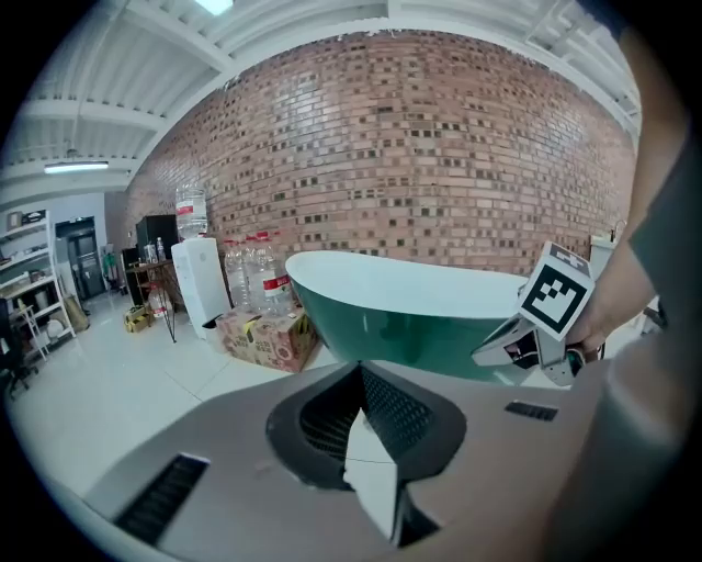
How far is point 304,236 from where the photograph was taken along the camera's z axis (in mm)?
1105

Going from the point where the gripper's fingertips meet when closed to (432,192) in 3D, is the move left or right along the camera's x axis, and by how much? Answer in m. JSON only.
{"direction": "right", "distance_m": 0.457}

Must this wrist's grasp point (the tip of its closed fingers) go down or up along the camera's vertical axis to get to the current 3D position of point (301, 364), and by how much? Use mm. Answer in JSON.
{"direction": "down", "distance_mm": 491}

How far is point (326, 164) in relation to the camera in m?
0.940

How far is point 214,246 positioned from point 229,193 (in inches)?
18.14

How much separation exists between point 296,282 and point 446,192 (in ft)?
3.220

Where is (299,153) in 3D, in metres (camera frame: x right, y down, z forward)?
(-0.371, -0.834, 0.939)

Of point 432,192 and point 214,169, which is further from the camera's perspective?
point 214,169

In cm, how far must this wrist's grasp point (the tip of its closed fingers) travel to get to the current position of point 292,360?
95.6

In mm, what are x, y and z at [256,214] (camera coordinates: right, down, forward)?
(-756, -476, 1120)

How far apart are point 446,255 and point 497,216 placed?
1.424ft

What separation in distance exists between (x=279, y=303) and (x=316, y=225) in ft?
1.837

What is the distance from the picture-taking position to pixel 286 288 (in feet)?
3.267

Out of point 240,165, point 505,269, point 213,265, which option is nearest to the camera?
point 505,269

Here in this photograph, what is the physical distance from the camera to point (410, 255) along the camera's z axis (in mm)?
1017

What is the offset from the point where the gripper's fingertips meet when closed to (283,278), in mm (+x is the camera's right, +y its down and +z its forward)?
(-442, -44, 852)

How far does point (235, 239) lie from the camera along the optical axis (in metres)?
1.216

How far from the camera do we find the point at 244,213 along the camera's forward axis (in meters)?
1.134

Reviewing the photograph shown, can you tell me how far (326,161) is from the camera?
3.066 ft

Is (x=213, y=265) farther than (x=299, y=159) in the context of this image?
Yes

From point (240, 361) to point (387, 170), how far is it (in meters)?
1.597

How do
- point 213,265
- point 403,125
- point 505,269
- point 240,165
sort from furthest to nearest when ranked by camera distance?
point 213,265, point 240,165, point 505,269, point 403,125

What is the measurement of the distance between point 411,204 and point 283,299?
3.206 feet

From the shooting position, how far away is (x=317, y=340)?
3.938 feet

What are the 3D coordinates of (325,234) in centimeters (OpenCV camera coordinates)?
(-19.8, -28.2, 107.6)

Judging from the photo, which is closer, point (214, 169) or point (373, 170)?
point (373, 170)

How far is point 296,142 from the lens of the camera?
918mm
